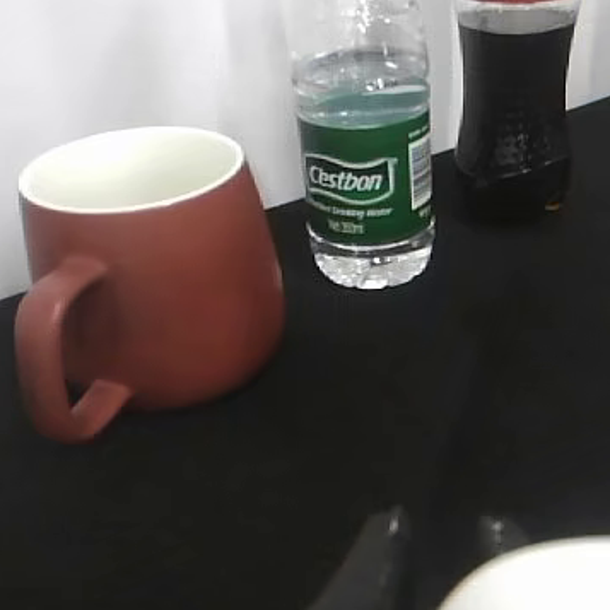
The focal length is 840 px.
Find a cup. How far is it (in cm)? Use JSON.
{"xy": [154, 303], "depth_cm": 27.2}
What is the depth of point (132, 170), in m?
0.317
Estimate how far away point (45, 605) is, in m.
0.227
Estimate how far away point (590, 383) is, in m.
0.302
